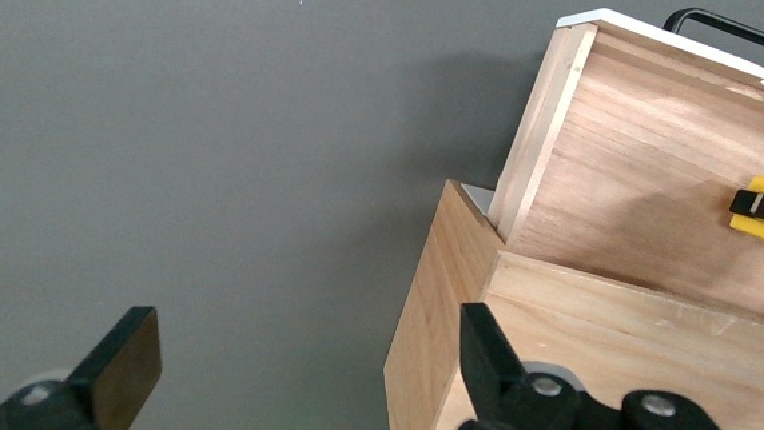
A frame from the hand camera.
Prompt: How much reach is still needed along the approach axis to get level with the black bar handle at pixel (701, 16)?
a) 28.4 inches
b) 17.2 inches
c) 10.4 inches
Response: c)

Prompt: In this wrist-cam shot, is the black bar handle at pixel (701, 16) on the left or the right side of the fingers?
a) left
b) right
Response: b)

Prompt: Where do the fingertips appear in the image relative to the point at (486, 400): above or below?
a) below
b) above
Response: b)

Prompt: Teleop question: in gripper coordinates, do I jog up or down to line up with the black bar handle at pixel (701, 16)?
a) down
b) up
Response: b)

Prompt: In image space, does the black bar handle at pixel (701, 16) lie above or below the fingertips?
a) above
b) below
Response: a)

